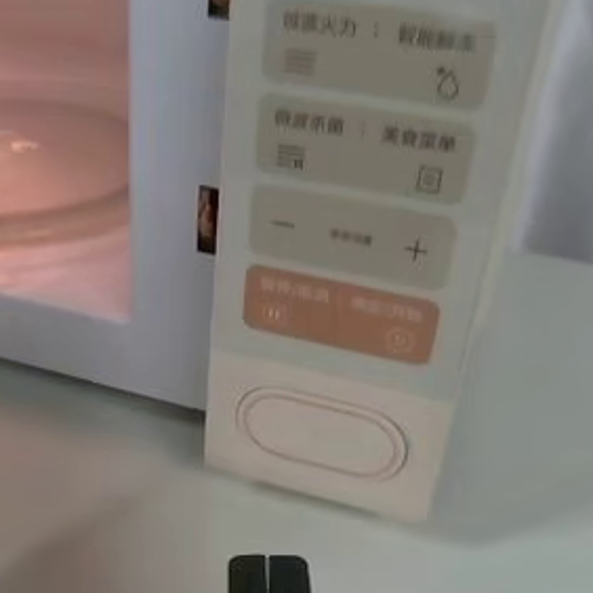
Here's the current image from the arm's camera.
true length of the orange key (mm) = 59
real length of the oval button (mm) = 56
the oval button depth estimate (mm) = 273
